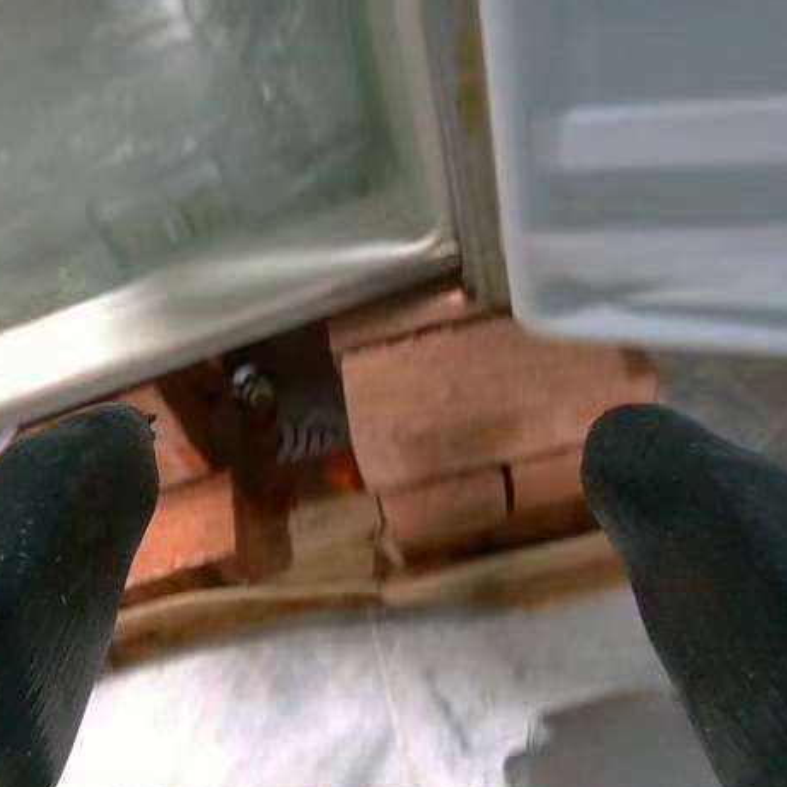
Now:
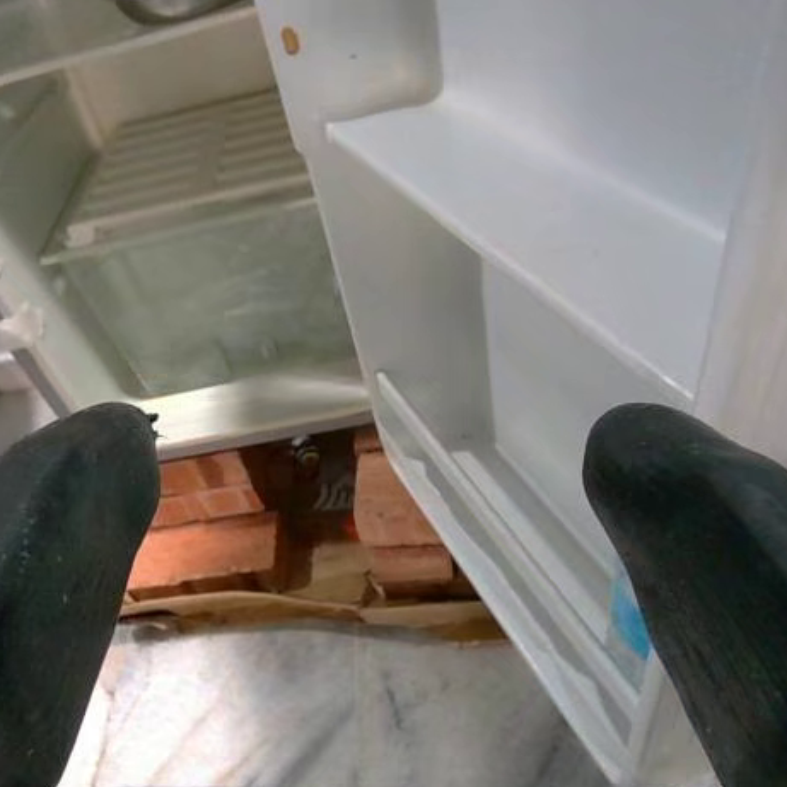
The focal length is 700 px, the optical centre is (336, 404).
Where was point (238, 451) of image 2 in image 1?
[154, 387]
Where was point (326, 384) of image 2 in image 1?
[271, 262]
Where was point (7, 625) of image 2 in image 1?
on the gripper
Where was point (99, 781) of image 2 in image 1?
out of view
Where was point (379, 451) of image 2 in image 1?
[368, 346]
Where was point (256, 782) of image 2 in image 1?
out of view
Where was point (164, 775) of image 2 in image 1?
out of view
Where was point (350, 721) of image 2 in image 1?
[391, 754]
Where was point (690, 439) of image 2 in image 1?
on the gripper
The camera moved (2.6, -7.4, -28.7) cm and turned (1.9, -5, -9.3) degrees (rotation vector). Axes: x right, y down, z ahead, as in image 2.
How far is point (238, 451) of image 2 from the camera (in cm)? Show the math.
In image 1: (154, 387)
Lens distortion: small
Without the rotation = (154, 387) rotated by (-1.9, 5, 9.3) degrees = (221, 386)
Shift in y = 386 - 451 = -65 px
Pixels from centre = 386 - 404 = -18 px
Depth = (focal length * move down - pixels from centre * move ahead) / shift = (700 * (-7.4) - (-18) * (-28.7)) / (-65) = (-5180 - 516.6) / (-65) = -5696.6 / (-65) = 87.6 cm
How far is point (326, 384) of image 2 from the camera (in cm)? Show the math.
In image 1: (271, 262)
Lens distortion: small
Without the rotation = (271, 262) rotated by (-1.9, 5, 9.3) degrees = (354, 283)
Shift in y = 283 - 384 = -101 px
Pixels from centre = 283 - 404 = -121 px
Depth = (focal length * move down - pixels from centre * move ahead) / shift = (700 * (-7.4) - (-121) * (-28.7)) / (-101) = (-5180 - 3472.7) / (-101) = -8652.7 / (-101) = 85.7 cm
